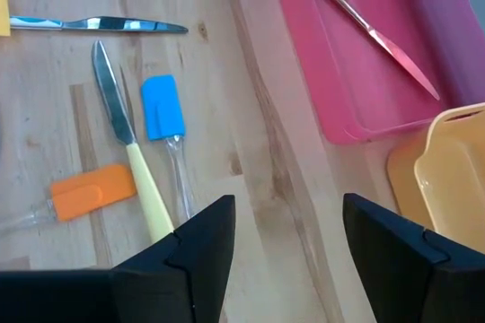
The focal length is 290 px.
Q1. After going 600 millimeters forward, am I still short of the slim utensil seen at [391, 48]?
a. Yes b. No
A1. b.

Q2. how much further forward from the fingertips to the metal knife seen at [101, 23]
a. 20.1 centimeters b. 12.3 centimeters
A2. a.

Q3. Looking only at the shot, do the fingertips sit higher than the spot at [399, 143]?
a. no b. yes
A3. a.

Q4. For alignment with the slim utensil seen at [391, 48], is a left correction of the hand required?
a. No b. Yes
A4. a.

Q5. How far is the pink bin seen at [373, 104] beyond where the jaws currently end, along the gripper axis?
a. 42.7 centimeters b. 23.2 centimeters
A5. b.

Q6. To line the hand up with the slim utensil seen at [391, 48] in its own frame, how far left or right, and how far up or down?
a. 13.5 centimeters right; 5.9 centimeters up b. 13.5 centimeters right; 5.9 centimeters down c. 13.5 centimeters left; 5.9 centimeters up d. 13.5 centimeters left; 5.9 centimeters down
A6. a.

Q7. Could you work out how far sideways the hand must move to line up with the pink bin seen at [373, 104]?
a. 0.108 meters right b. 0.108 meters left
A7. a.

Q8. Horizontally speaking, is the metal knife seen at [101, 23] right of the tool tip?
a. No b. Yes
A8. a.

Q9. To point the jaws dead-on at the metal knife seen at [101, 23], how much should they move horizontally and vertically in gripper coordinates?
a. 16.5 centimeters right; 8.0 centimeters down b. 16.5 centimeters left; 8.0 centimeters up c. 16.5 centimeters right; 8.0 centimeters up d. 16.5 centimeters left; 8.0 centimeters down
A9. b.

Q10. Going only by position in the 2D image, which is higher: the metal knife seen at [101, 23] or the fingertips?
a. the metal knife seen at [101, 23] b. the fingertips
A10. a.

